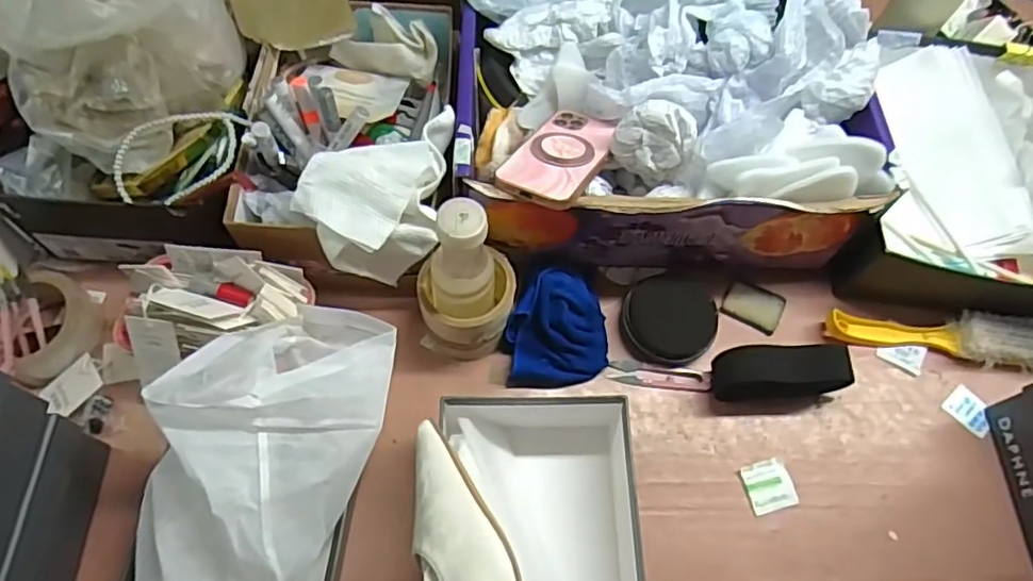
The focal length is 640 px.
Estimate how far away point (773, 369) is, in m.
0.596
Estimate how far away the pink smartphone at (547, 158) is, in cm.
59.5
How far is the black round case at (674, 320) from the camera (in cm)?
65.0
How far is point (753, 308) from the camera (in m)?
0.672
